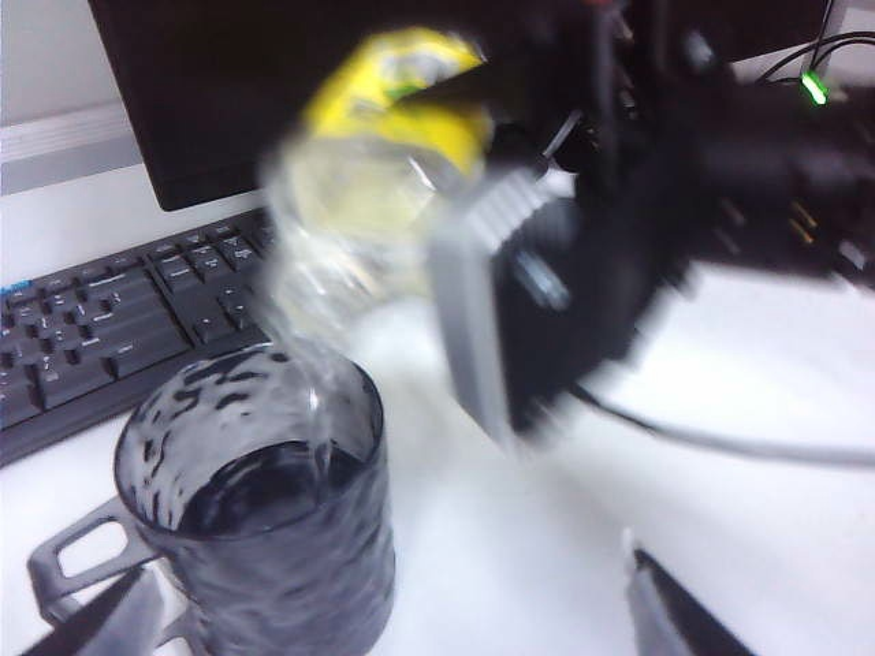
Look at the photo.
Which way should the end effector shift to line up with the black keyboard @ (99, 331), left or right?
Left.
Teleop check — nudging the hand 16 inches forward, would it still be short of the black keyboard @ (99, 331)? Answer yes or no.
No.
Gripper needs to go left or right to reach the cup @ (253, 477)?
Left.
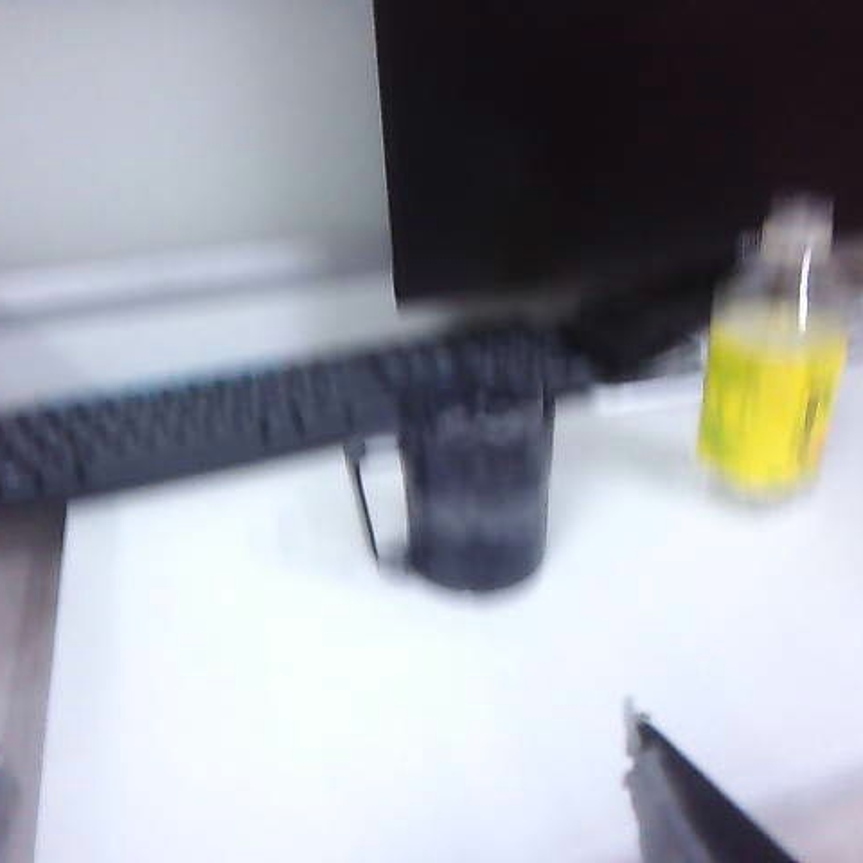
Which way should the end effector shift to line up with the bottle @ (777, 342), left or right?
Right.
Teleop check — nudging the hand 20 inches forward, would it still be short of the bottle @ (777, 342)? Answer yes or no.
No.
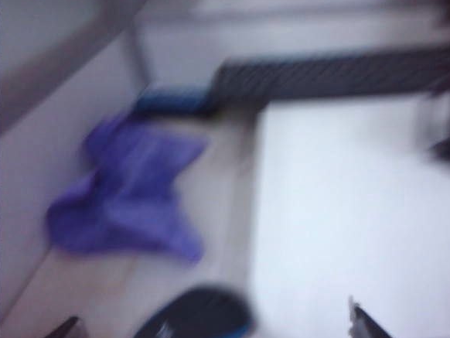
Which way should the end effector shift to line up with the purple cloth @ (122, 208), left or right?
Left.
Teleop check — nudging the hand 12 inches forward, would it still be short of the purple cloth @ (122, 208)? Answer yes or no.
No.
